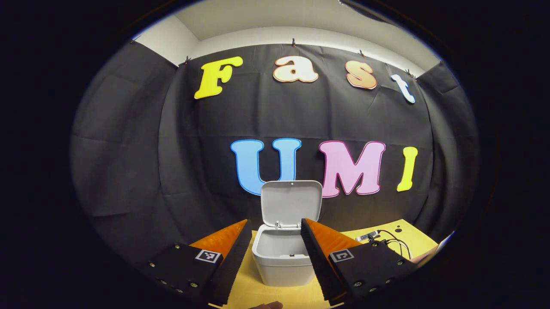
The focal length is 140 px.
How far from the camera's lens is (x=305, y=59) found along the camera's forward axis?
1.968 ft

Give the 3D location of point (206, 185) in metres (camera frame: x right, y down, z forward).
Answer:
(-0.396, 0.186, 0.713)

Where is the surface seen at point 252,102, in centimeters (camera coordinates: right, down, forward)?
(-10.7, -31.4, 63.4)

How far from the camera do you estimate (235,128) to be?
647 millimetres

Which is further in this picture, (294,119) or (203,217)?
(203,217)

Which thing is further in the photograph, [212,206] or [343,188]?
[212,206]

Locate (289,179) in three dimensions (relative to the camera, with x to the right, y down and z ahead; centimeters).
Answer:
(7.5, 11.9, 64.8)

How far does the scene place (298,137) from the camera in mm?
628

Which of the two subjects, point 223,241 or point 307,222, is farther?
point 307,222

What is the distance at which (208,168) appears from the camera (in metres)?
0.689

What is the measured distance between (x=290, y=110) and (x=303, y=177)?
377 millimetres

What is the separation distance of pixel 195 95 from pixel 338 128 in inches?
32.39

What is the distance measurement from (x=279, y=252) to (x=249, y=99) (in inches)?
32.67

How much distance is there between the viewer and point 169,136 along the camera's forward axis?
1.971 ft

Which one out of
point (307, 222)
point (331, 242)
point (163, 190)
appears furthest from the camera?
point (163, 190)

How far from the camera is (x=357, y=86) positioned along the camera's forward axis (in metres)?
0.563

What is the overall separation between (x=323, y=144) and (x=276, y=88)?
402 millimetres

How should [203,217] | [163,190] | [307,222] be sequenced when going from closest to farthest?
[307,222] < [163,190] < [203,217]

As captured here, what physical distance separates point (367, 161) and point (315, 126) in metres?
0.329

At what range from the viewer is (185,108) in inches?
25.41

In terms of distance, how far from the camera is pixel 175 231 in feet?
1.847

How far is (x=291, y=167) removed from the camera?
2.107 ft

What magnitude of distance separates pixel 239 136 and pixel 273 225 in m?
0.477
